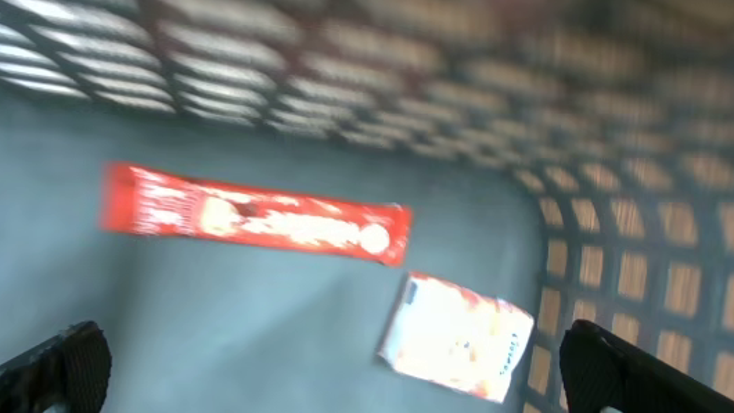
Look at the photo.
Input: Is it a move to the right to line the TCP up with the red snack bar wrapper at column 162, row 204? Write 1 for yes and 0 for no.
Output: 0
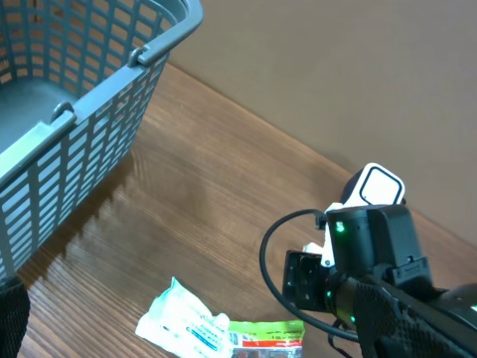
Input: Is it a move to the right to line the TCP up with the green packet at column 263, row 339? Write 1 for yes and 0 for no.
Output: 1
